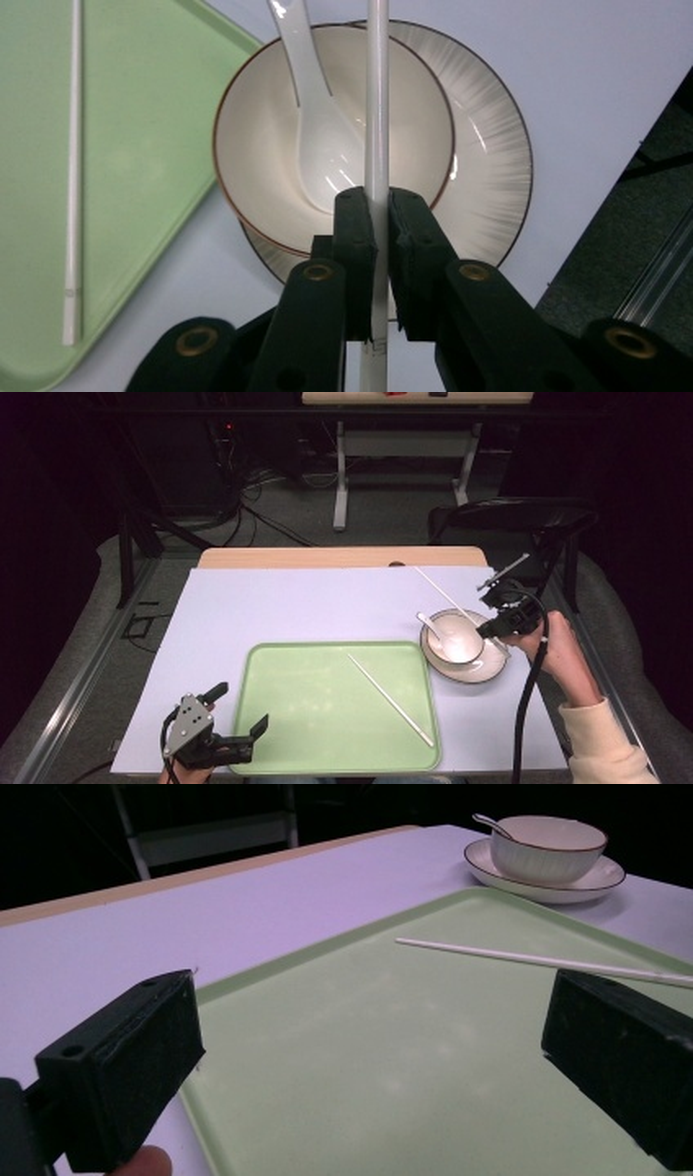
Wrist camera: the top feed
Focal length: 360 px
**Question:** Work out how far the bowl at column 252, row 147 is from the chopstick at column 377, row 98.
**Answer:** I get 11.3cm.

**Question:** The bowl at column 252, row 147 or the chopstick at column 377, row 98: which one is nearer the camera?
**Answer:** The chopstick, by the look of it.

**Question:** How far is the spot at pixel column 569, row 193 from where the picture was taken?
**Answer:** Maybe 24.6cm.

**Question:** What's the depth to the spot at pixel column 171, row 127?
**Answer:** The spot at pixel column 171, row 127 sits about 23.3cm away.

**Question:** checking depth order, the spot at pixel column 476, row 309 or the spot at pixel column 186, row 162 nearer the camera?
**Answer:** That would be the spot at pixel column 476, row 309.

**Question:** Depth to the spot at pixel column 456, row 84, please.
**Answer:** Looks like 23.0cm.

